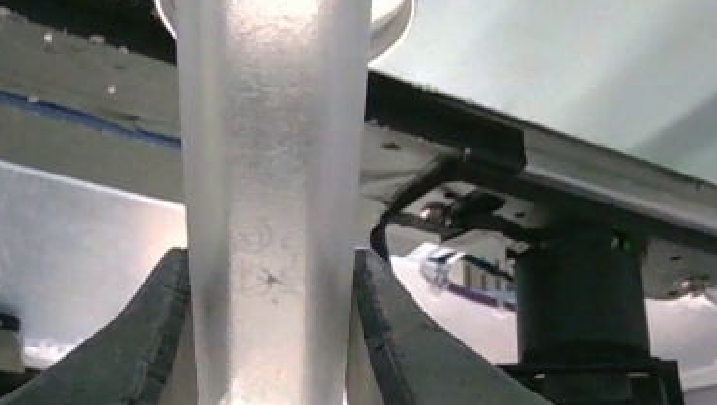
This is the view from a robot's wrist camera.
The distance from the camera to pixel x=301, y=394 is 12.8 cm.
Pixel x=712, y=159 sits 38.0 cm from the camera.
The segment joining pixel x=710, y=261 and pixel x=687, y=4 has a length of 21.4 cm.
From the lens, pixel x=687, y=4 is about 28.4 cm away.
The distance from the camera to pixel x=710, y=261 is 45.9 cm.
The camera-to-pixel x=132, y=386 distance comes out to 8.4 cm.
